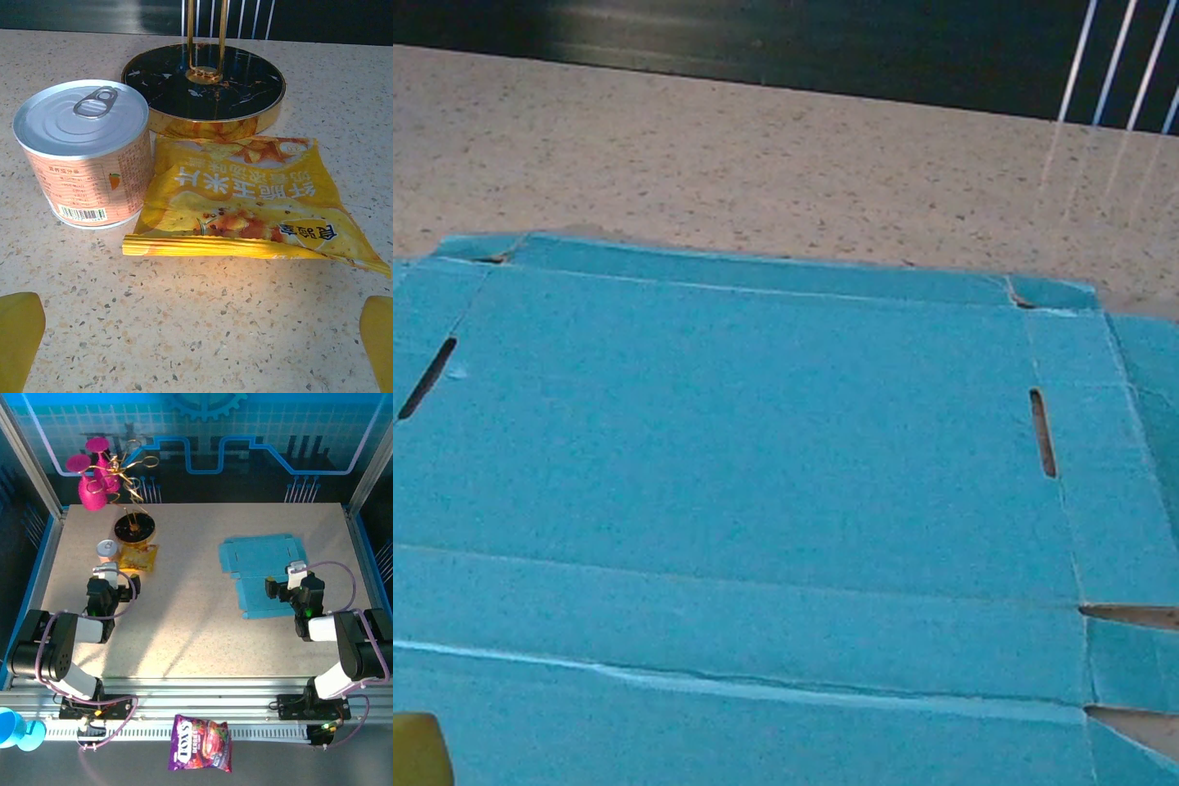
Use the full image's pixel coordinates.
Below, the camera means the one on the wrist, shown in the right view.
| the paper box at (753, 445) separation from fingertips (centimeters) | 14.8 |
